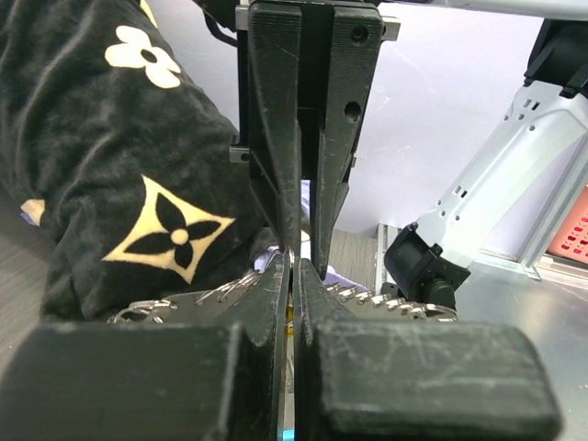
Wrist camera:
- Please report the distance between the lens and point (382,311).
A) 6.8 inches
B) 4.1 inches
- A) 6.8 inches
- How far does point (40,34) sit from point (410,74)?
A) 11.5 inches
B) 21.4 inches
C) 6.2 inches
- B) 21.4 inches
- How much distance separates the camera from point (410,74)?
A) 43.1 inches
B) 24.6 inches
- B) 24.6 inches
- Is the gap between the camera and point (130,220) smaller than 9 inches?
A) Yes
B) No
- B) No
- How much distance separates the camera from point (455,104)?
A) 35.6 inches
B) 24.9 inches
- B) 24.9 inches
